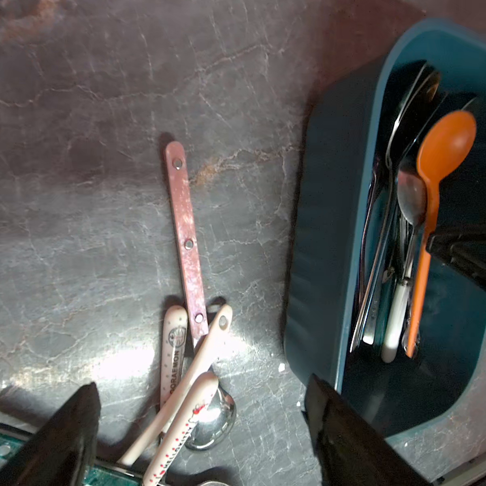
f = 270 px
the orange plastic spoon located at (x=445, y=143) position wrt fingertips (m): 0.176 to the right; 0.058 up; 0.145 forward
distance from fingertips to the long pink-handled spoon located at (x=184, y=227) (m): 0.093
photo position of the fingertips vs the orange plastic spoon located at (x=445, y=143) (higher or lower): lower
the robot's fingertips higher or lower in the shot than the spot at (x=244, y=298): lower
